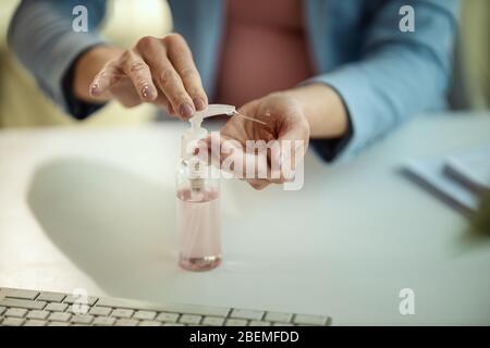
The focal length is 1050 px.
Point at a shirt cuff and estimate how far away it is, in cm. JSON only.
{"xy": [71, 97], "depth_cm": 103.0}
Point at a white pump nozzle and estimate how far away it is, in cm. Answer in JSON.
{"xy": [198, 121], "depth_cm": 80.9}
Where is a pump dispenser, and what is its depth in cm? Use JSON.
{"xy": [198, 200], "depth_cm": 84.3}
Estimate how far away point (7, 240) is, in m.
0.907
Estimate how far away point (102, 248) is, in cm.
89.7
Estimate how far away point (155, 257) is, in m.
0.883
